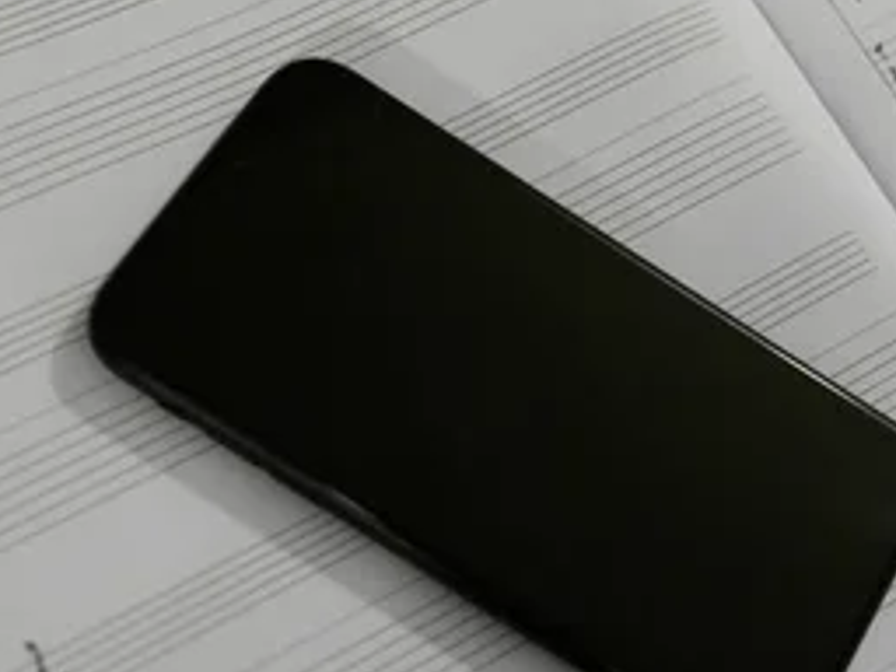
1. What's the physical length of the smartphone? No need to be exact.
approx. 142mm
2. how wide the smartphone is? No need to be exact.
approx. 65mm
